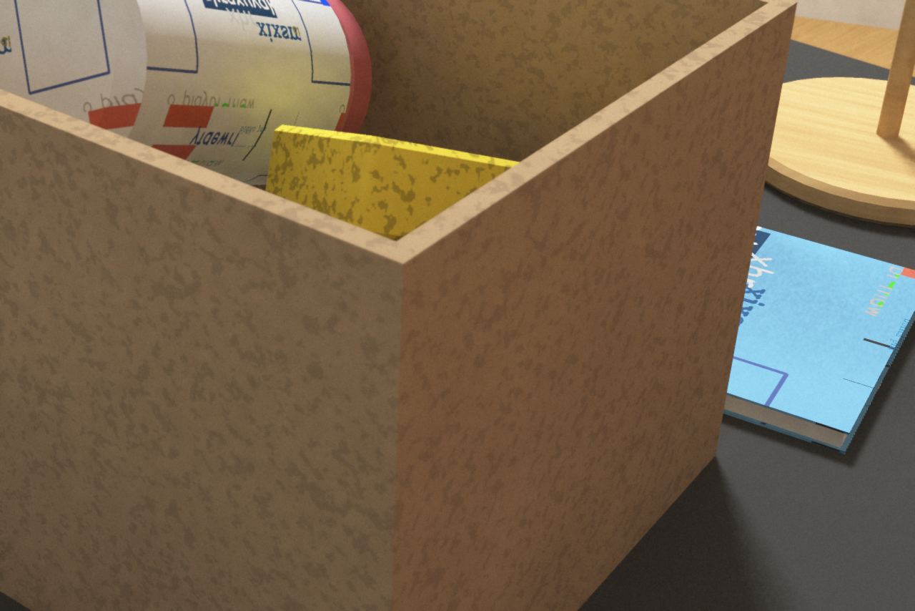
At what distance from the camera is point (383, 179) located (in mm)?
392

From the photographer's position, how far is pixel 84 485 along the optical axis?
1.278 feet

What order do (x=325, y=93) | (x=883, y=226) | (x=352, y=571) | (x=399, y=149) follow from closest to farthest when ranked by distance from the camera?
(x=352, y=571), (x=399, y=149), (x=325, y=93), (x=883, y=226)

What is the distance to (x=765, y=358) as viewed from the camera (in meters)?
0.558

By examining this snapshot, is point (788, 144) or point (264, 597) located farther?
point (788, 144)

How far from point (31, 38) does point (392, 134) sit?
16.6 cm

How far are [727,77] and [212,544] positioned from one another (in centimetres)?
18.9

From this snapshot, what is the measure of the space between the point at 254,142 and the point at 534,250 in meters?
0.140

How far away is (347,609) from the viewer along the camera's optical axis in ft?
1.134

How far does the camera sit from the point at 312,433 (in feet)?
1.067

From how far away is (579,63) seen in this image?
1.560 feet

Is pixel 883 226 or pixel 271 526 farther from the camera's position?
pixel 883 226

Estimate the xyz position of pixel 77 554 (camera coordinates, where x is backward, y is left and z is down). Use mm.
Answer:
(-407, 107, 70)

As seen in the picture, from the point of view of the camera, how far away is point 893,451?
527 mm

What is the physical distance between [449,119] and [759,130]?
0.123 m

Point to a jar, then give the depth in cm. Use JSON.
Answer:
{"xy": [191, 71], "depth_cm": 40.4}

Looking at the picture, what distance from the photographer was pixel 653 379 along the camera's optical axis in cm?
43.5

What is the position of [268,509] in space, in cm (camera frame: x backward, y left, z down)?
(-34.7, 4.5, 4.9)
